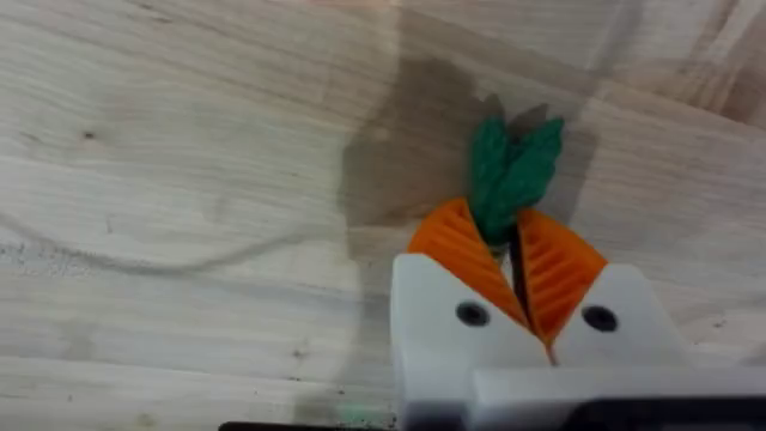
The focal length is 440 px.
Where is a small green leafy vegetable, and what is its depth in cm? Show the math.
Position in the image: (509, 174)
Edge pixels: (471, 180), (549, 182)
Apparent size = √((549 - 471)² + (182 - 180)²) = 78 px
True size ≈ 3.2 cm
Distance from the camera = focal length × true size / apparent size = 440 × 3.2 / 78 = 18.1 cm
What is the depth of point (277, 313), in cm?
22.7
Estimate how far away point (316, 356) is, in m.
0.249
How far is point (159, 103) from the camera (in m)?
0.163
